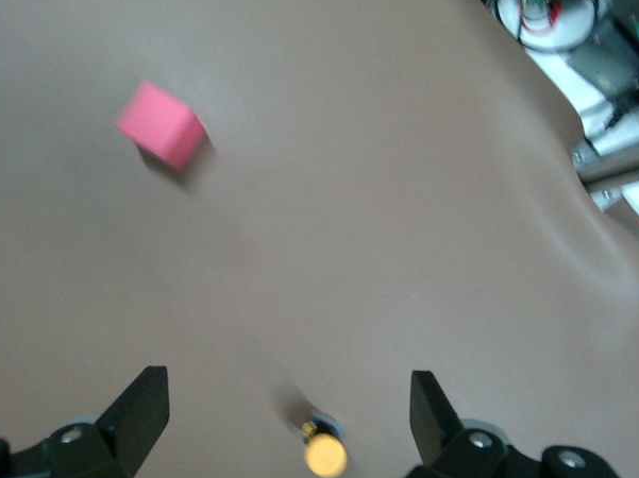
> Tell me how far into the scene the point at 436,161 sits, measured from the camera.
about 0.504m
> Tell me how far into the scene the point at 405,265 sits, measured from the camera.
about 0.492m
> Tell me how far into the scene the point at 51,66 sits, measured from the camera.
about 0.486m
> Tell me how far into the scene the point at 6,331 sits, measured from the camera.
about 0.458m
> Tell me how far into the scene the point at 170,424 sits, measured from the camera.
about 0.460m
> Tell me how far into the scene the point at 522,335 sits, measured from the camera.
about 0.493m
